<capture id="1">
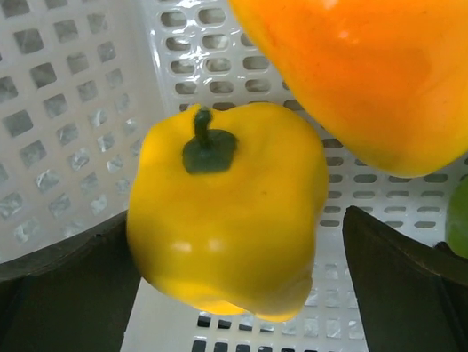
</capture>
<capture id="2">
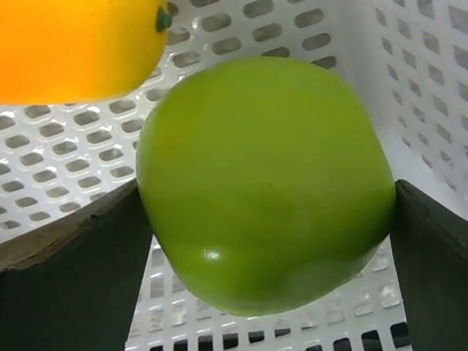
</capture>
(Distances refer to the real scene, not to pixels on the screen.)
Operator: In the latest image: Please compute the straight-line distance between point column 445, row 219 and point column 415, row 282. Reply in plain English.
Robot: ~0.8in
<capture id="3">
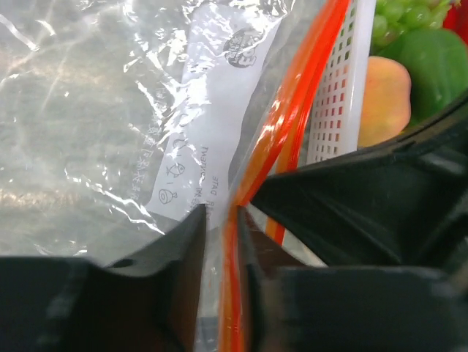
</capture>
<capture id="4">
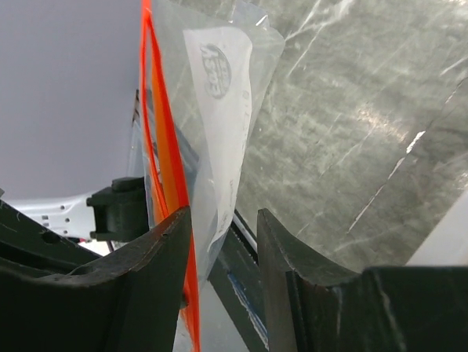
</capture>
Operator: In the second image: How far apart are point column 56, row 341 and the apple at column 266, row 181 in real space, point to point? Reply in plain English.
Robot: Close to 2.1in.
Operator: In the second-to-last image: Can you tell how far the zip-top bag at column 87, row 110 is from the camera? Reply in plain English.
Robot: About 9.2in.
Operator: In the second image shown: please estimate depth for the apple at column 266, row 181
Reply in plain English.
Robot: It's about 4.4in away.
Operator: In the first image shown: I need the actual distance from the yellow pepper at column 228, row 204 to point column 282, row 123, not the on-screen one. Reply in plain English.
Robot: Just about 1.5in.
